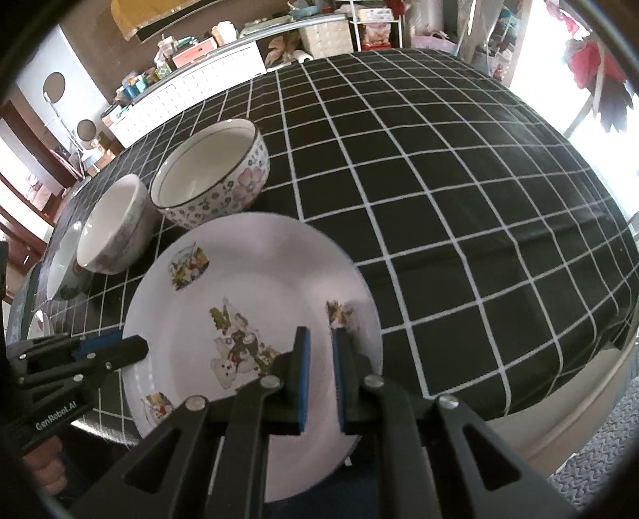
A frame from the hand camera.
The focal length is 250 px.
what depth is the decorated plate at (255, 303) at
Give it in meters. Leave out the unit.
0.156
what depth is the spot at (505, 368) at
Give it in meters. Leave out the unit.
0.112
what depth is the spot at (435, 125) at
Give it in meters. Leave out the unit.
0.211
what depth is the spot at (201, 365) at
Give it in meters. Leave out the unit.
0.146
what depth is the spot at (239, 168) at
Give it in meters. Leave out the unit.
0.149
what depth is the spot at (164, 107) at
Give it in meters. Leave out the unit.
1.112
